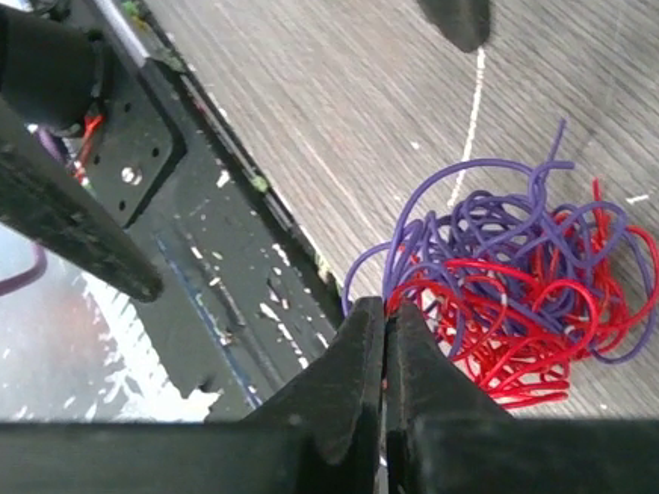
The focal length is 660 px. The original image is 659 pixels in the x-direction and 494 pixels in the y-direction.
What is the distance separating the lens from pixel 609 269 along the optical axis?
0.709 feet

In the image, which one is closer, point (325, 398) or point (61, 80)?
point (325, 398)

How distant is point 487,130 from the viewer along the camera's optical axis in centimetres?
25.0

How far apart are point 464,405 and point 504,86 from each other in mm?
188

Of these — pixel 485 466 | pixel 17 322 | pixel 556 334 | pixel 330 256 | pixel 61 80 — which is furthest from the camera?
pixel 17 322

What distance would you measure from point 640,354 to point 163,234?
0.848ft

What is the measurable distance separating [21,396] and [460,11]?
0.43 meters

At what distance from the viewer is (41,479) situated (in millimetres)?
34

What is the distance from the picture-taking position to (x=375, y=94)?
28.6cm

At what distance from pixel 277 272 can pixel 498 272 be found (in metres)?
0.15

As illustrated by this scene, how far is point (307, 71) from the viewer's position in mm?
313

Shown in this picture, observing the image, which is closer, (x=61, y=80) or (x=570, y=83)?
(x=570, y=83)

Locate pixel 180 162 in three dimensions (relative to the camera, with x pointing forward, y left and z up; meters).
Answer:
(0.369, 0.080, 0.047)

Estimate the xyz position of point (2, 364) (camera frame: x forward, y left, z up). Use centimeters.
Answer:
(48.2, 22.6, -8.2)

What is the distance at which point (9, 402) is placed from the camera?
472mm

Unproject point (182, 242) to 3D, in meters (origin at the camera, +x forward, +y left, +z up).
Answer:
(0.365, 0.078, 0.003)

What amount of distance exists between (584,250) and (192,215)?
0.22 metres

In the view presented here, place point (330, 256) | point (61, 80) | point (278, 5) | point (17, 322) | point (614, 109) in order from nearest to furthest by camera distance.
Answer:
1. point (614, 109)
2. point (330, 256)
3. point (278, 5)
4. point (61, 80)
5. point (17, 322)

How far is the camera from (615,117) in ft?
0.71

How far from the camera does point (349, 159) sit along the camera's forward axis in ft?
0.96

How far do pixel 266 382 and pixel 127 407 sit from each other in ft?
0.36

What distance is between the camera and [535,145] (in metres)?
0.24

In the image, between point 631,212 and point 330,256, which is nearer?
point 631,212
